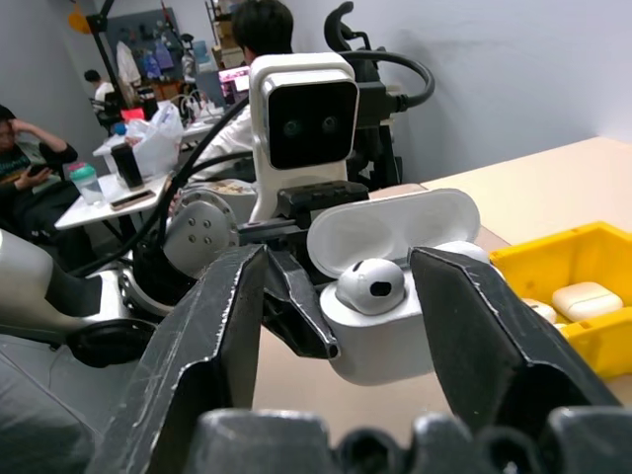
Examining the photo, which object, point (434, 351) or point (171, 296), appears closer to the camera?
point (434, 351)

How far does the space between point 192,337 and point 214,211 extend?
0.194m

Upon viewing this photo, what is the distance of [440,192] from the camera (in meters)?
0.139

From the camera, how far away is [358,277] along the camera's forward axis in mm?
111

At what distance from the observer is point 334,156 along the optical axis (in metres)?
0.185

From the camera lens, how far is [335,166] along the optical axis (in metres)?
0.189

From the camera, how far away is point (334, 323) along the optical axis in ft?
0.356

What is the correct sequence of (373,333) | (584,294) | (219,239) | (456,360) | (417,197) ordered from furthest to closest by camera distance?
(584,294) → (219,239) → (417,197) → (373,333) → (456,360)

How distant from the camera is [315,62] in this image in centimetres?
16.3

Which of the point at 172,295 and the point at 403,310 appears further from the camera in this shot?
the point at 172,295

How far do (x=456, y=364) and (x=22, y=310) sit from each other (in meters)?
0.285

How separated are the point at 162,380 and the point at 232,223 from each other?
0.197 metres

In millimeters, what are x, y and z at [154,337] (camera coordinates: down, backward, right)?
(16, -63, -25)

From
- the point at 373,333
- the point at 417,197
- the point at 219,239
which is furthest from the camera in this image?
the point at 219,239

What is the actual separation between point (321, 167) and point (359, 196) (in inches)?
0.93

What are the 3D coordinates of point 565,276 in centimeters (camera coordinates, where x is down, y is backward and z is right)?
(3.8, -36.6, 24.1)

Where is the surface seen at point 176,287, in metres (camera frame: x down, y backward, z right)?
(0.037, -0.285, -0.098)

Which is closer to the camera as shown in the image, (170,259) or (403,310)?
(403,310)

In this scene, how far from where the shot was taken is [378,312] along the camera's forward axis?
10.9 centimetres

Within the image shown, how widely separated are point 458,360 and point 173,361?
52mm

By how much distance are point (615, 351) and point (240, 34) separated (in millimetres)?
1285

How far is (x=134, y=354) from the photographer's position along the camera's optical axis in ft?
1.002

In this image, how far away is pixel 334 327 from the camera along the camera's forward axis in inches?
4.31
